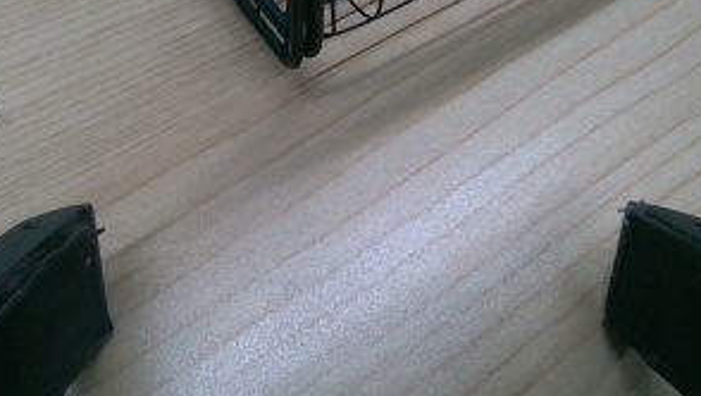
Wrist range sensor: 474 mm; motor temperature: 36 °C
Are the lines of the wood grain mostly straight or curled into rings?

Mostly straight

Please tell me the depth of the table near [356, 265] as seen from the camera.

10.1cm

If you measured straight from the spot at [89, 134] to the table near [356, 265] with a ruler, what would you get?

6.5cm

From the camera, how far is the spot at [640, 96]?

12.5cm

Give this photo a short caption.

Open gripper above a wooden surface

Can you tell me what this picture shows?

Two dark gripper fingers are held apart over a pale wooden surface, with the corner of a black wire object at the top.

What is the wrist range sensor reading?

The wrist range sensor reads 474 mm.

